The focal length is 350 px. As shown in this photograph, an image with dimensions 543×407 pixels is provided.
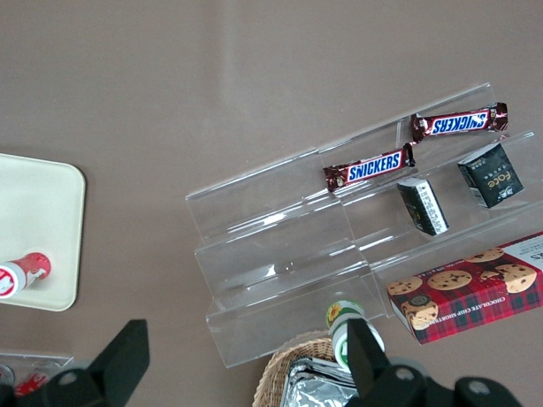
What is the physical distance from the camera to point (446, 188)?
57.6cm

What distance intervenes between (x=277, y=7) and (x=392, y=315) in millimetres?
499

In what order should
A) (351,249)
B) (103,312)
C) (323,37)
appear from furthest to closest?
(103,312), (323,37), (351,249)

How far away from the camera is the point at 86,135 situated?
57.7cm

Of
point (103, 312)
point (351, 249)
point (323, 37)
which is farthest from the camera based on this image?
point (103, 312)

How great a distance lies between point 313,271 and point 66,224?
418 millimetres

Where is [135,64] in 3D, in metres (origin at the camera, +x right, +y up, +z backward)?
(-0.216, 0.222, -0.561)

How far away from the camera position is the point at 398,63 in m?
0.557

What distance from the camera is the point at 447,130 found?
527 mm

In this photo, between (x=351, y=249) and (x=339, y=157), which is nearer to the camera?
(x=351, y=249)

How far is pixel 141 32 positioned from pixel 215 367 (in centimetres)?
57.5

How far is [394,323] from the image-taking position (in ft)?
1.999

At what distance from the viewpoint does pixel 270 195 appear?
1.908 feet

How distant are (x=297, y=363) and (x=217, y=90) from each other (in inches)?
17.81

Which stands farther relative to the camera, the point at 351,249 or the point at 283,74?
the point at 283,74

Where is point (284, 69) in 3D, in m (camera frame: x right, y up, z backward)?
(0.020, 0.214, -0.559)

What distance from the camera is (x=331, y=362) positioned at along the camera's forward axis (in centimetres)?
56.2

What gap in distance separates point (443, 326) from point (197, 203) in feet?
1.289

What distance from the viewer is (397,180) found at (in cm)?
54.9

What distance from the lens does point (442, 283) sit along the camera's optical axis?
423 millimetres

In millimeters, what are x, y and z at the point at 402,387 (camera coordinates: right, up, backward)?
(35, -49, -94)

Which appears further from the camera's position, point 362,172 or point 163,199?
point 163,199

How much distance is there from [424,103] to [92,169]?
552 mm
